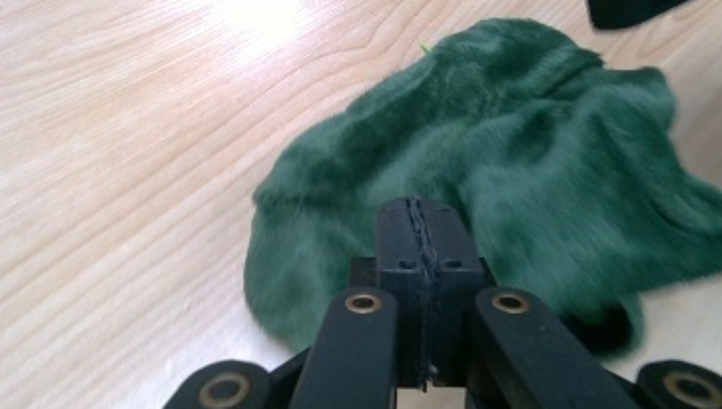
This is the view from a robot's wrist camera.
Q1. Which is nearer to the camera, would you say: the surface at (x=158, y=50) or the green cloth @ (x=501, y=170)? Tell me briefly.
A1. The green cloth @ (x=501, y=170) is closer to the camera.

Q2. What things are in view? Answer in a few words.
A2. Green cloth, wooden surface, black gripper, dark object at top edge

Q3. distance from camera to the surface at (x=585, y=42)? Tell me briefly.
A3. 10.3 in, roughly.

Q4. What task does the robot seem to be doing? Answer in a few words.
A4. Handling a piece of cloth

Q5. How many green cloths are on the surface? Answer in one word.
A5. One

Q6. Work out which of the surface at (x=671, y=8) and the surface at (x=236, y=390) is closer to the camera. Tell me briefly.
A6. the surface at (x=236, y=390)

